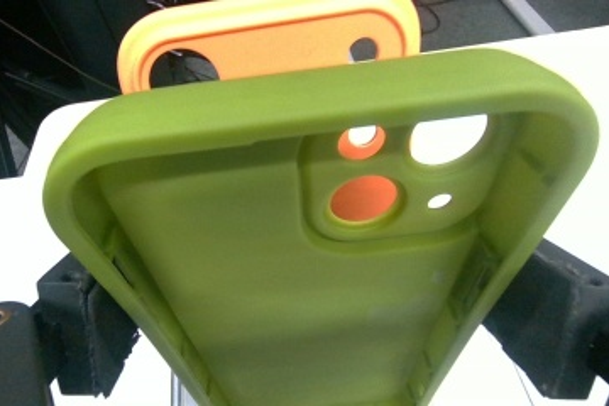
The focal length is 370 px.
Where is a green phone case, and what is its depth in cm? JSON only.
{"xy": [307, 296], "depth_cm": 8.0}
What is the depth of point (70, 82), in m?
1.089
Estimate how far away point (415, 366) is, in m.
0.105
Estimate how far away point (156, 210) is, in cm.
6.2
